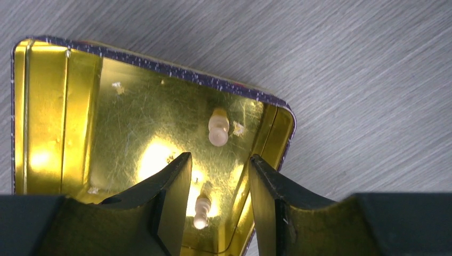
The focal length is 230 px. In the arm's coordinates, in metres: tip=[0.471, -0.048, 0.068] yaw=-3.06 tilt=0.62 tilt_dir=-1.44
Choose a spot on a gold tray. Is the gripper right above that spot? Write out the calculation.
Gold tray: pixel (113, 108)
Spot straight below the gripper: (221, 137)
Gap right in the image ~ -0.089 m
Gap up in the image ~ 0.025 m
Image right, in the arm's axes = (cos(yaw), sin(yaw)) = (cos(-3.06), sin(-3.06)) = (-0.997, -0.082)
Image up, in the arm's axes = (-sin(yaw), cos(yaw)) = (0.082, -0.997)
Move = gap right * image right + gap up * image up = -0.089 * (-0.997, -0.082) + 0.025 * (0.082, -0.997) = (0.091, -0.018) m
New position = tip + move = (0.471, -0.048) + (0.091, -0.018) = (0.562, -0.066) m
Length of the move = sqrt(0.091**2 + (-0.018)**2) = 0.093 m
Lined up (within 0.02 m)? 0.093 >= 0.02, so no
